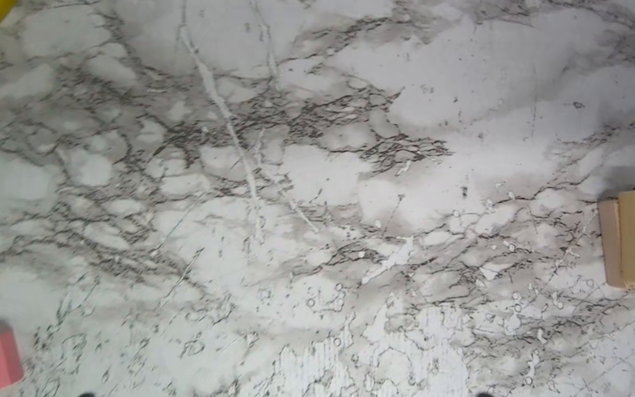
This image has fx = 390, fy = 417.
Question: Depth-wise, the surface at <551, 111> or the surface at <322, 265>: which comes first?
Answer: It's the surface at <322, 265>.

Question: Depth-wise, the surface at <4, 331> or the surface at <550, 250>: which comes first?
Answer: It's the surface at <4, 331>.

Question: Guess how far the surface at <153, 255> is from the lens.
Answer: Approximately 255 mm.

